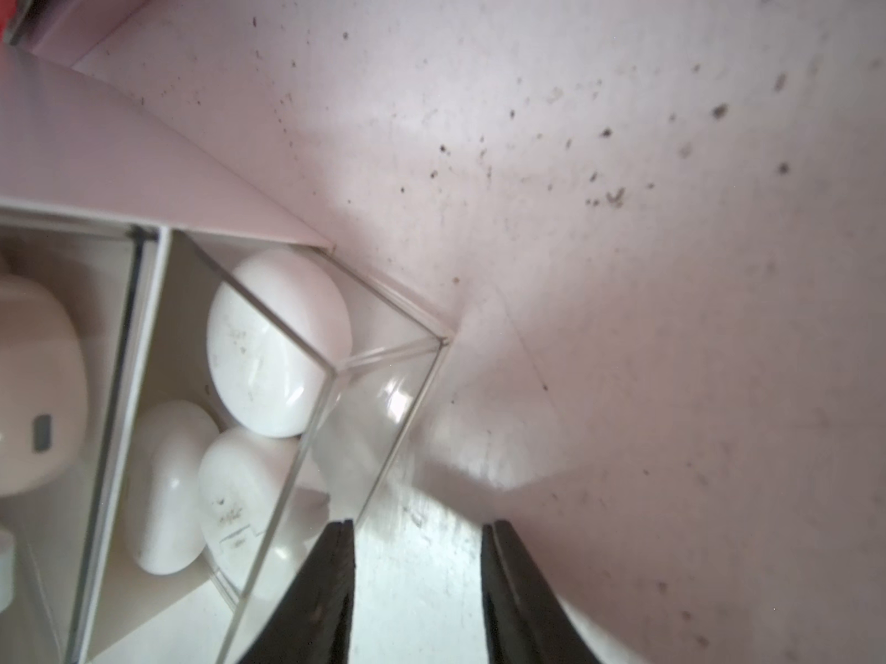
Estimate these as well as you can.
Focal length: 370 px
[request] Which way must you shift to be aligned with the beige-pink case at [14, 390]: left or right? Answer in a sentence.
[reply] To center on the beige-pink case at [14, 390], the arm must translate left.
